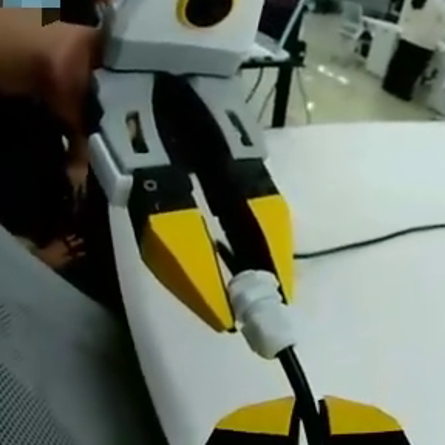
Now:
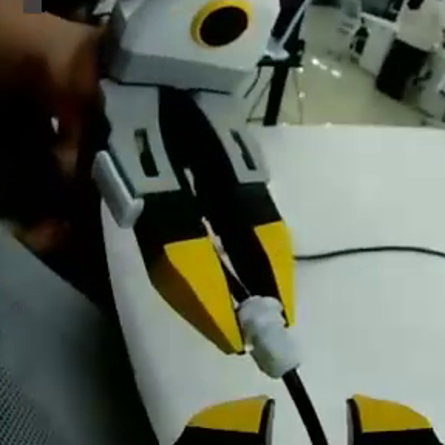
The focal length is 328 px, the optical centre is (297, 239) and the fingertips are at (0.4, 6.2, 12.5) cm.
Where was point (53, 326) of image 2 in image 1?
[62, 331]
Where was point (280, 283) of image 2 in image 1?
[275, 257]
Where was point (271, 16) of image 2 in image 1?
out of view
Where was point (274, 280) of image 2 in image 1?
[268, 253]
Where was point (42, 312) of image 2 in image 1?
[50, 316]
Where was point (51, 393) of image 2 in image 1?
[63, 401]
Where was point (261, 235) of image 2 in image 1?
[256, 208]
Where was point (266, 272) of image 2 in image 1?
[261, 246]
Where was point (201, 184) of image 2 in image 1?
[193, 160]
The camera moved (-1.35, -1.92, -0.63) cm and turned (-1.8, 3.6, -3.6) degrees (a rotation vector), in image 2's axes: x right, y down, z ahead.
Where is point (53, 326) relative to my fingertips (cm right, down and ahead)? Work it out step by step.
In image 1: (62, 331)
Lens distortion: significant, but it mostly cancels in the depth
Without the rotation = (62, 331) rotated by (1.8, -3.6, 3.6) degrees = (26, 308)
Parallax in x = 26 - 53 = -27 px
Pixels from centre = 26 - 297 = -271 px
Depth = (focal length * move right - pixels from centre * move ahead) / parallax = (328 * (-1.35) - (-271) * (-0.63)) / (-27) = (-442.8 - 170.73) / (-27) = -613.53 / (-27) = 22.7 cm
Right of the camera ≈ -22.0 cm
Down from the camera ≈ 7.9 cm
Offset = (right, down, depth) - fingertips = (-22.0, 7.9, 22.7) - (0.4, 6.2, 12.5) = (-22.4, 1.7, 10.2) cm
Is that point where the fingertips would close? no
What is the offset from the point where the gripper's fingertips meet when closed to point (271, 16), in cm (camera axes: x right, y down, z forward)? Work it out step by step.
In image 1: out of view, so can't triangulate
Depth ≈ 13.4 cm
Right of the camera ≈ -1.3 cm
Down from the camera ≈ -11.0 cm
Offset = (right, down, depth) - fingertips = (-1.3, -11.0, 13.4) - (0.4, 6.2, 12.5) = (-1.7, -17.2, 0.9) cm
Is that point where the fingertips would close? no
